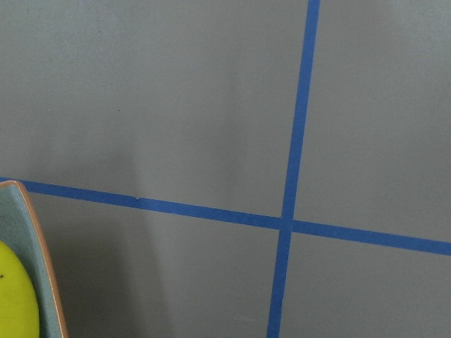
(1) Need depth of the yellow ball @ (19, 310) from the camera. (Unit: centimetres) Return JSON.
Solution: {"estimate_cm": 22.9}
